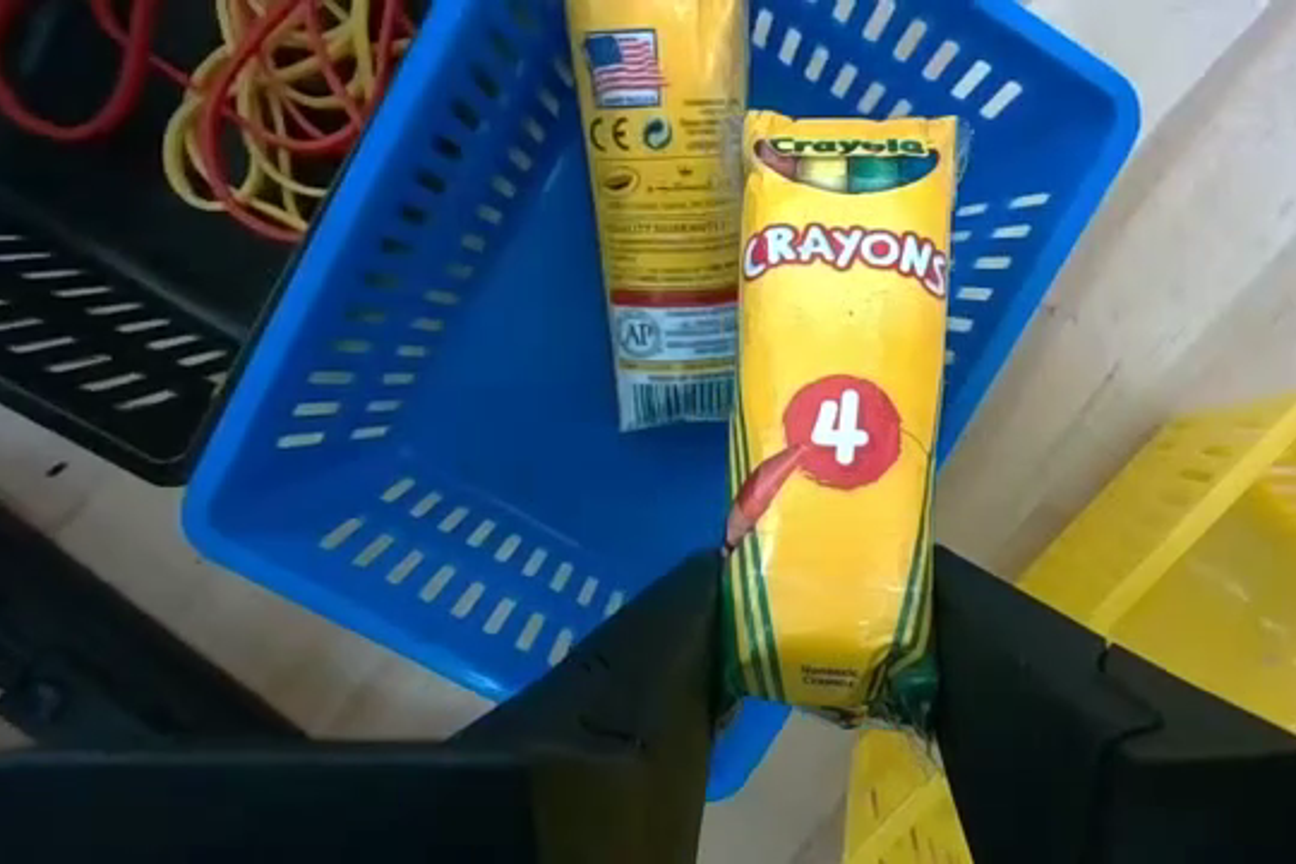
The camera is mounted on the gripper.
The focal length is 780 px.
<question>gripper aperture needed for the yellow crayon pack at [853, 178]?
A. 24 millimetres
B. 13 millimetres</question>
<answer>A.</answer>
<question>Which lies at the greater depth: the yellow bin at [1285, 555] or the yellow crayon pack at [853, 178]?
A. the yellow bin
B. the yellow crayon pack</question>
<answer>A.</answer>
